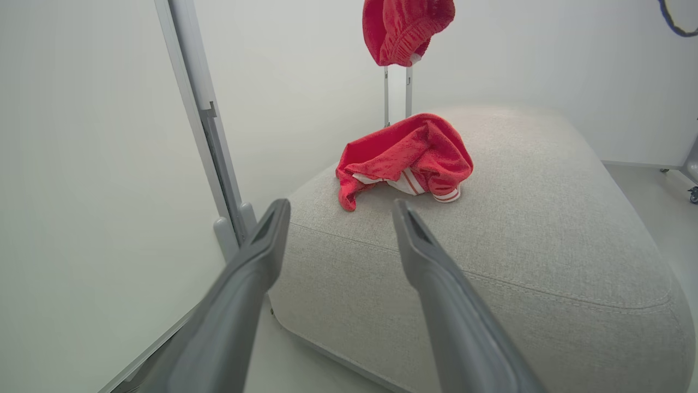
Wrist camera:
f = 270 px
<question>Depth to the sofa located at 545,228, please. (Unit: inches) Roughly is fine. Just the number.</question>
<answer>12</answer>
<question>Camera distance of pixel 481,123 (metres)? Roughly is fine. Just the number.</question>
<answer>0.71</answer>
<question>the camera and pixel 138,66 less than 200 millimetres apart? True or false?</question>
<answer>False</answer>
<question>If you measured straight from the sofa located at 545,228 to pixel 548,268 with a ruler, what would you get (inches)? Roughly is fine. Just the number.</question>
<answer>2</answer>
